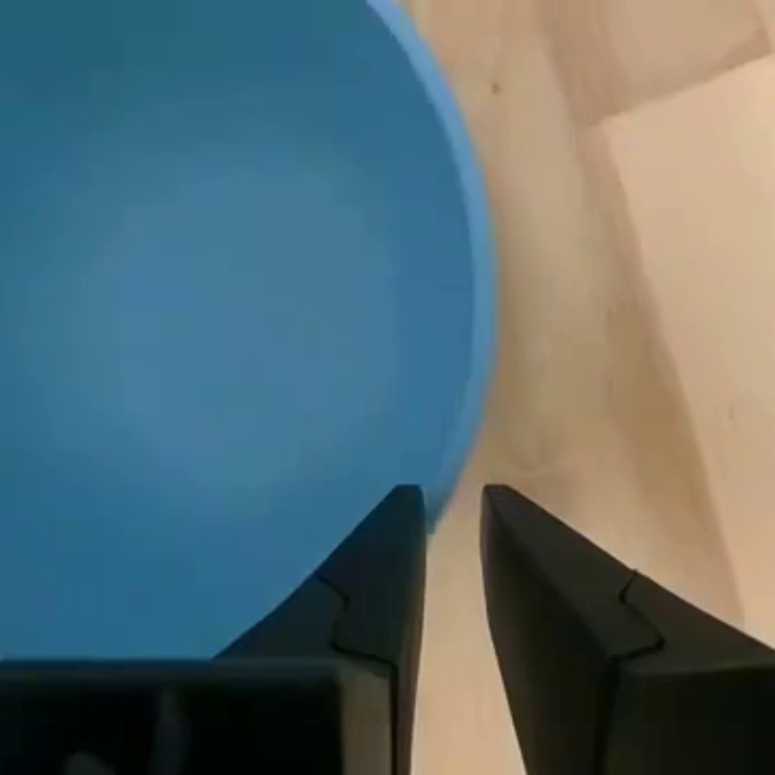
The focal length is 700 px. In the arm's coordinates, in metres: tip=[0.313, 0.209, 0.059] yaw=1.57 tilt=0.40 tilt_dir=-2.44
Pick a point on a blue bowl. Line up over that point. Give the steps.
Blue bowl: pixel (134, 265)
Where the gripper would land: (508, 454)
Offset right in the image ≈ -0.093 m
Offset up in the image ≈ 0.047 m
Image right, in the arm's axes = (cos(yaw), sin(yaw)) = (cos(1.57), sin(1.57)) = (0.001, 1.000)
Image up, in the arm's axes = (-sin(yaw), cos(yaw)) = (-1.000, 0.001)
Move = offset right * image right + offset up * image up = -0.093 * (0.001, 1.000) + 0.047 * (-1.000, 0.001) = (-0.047, -0.093) m
New position = tip + move = (0.313, 0.209) + (-0.047, -0.093) = (0.266, 0.116) m
Distance to move = sqrt((-0.047)^2 + (-0.093)^2) = 0.104 m
Already lined up (within 0.02 m)? 0.104 >= 0.02, so no
